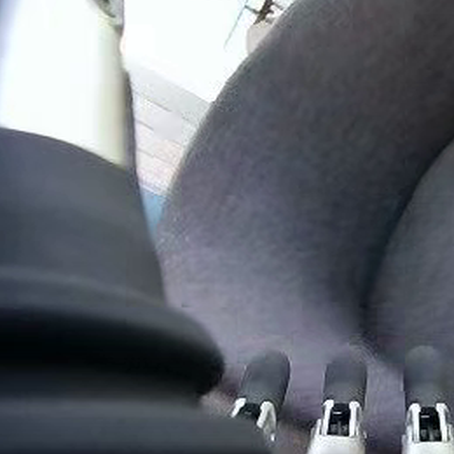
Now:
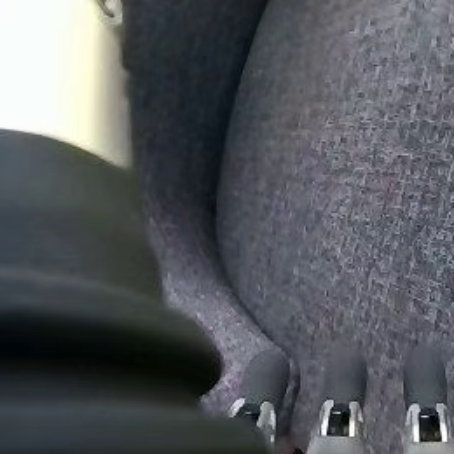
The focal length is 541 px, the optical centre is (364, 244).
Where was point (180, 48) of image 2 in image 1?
[364, 190]
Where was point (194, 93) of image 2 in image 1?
[367, 222]
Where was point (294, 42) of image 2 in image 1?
[453, 190]
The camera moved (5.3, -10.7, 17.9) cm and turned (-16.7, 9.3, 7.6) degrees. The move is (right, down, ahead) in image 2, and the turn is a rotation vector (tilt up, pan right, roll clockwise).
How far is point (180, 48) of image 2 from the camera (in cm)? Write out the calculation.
Match in image 1: (364, 190)
Lens distortion: too large to triangulate
Estimated depth ~ 71.9 cm
